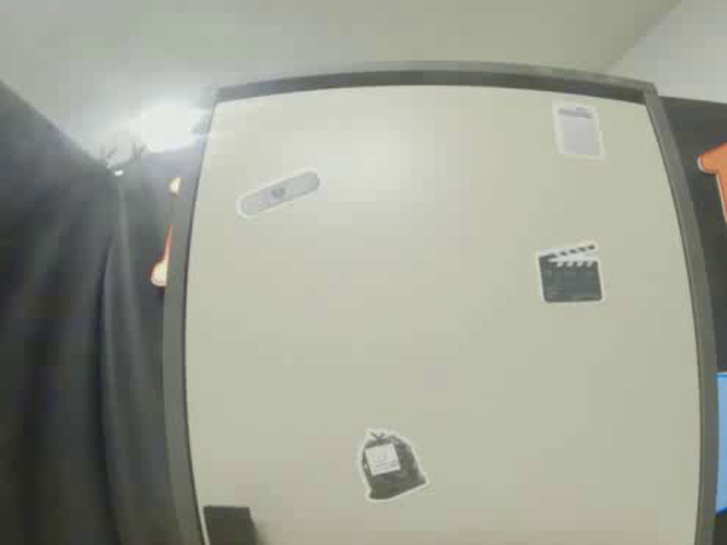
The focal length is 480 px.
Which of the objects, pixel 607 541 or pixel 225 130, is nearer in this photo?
pixel 607 541

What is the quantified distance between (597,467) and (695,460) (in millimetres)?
64

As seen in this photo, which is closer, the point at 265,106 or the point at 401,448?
the point at 401,448

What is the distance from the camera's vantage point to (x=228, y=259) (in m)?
0.256

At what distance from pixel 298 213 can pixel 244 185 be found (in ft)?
0.136

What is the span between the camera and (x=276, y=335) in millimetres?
238

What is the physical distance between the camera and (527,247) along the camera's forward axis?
0.802ft

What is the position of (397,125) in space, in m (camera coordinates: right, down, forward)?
(0.016, -0.102, 0.277)

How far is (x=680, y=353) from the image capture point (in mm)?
219

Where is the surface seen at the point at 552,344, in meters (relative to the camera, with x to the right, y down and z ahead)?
(0.095, 0.039, 0.225)

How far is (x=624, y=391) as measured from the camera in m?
0.214

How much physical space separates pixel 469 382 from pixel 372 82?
22.0cm

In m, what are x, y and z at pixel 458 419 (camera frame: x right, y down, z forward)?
(0.045, 0.080, 0.216)

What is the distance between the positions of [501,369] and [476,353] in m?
0.015

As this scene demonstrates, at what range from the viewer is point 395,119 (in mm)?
279

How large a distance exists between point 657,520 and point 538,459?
8.4cm

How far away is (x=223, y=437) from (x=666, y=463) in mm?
234

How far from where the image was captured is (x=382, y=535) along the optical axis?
198 mm

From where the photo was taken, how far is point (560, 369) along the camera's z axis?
22.1cm

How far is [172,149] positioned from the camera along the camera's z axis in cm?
104.9
